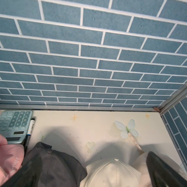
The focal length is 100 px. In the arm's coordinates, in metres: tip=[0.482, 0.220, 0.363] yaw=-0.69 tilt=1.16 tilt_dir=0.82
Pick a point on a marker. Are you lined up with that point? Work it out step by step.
Marker: at (28, 134)
Where the gripper would land, going straight down: (78, 180)
Offset right in the picture ≈ -0.204 m
Offset up in the picture ≈ 0.131 m
Picture right, in the arm's axes = (cos(yaw), sin(yaw)) = (cos(-0.69), sin(-0.69)) = (0.771, -0.637)
Picture up, in the arm's axes = (-sin(yaw), cos(yaw)) = (0.637, 0.771)
Move = offset right × picture right + offset up × picture up = -0.204 × (0.771, -0.637) + 0.131 × (0.637, 0.771) = (-0.074, 0.231) m
New position = tip + move = (0.482, 0.220) + (-0.074, 0.231) = (0.408, 0.451) m
Distance to move = √((-0.074)² + 0.231²) = 0.243 m
Lined up (within 0.02 m)? 0.243 ≥ 0.02, so no
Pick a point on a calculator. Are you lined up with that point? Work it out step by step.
Calculator: at (13, 126)
Where the gripper would land, going straight down: (78, 180)
Offset right in the picture ≈ -0.267 m
Offset up in the picture ≈ 0.154 m
Picture right, in the arm's axes = (cos(yaw), sin(yaw)) = (cos(-0.69), sin(-0.69)) = (0.771, -0.637)
Picture up, in the arm's axes = (-sin(yaw), cos(yaw)) = (0.637, 0.771)
Move = offset right × picture right + offset up × picture up = -0.267 × (0.771, -0.637) + 0.154 × (0.637, 0.771) = (-0.108, 0.289) m
New position = tip + move = (0.482, 0.220) + (-0.108, 0.289) = (0.374, 0.509) m
Distance to move = √((-0.108)² + 0.289²) = 0.309 m
Lined up (within 0.02 m)? 0.309 ≥ 0.02, so no
